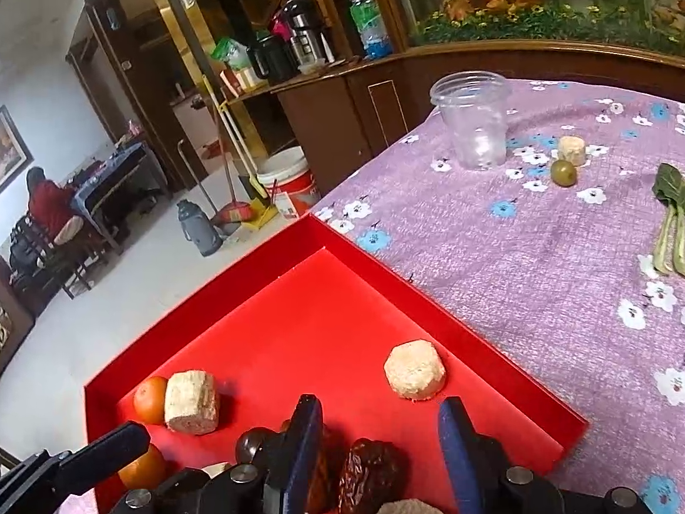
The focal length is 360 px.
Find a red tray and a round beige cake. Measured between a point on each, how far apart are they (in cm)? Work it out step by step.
Red tray: pixel (278, 282), depth ≈ 27.5 cm
Round beige cake: pixel (414, 370), depth ≈ 17.7 cm
Difference across the image ≈ 10.9 cm
Depth difference = 27.5 − 17.7 = 9.8 cm
Total distance = √(difference across the image² + depth difference²) = √(10.9² + 9.8²) = 14.7 cm
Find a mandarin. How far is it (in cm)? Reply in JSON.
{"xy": [150, 400], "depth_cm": 19.8}
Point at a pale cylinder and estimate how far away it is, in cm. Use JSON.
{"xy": [192, 403], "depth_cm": 18.5}
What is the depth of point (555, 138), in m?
0.33
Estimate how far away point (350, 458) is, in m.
0.15
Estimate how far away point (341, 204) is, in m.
0.33
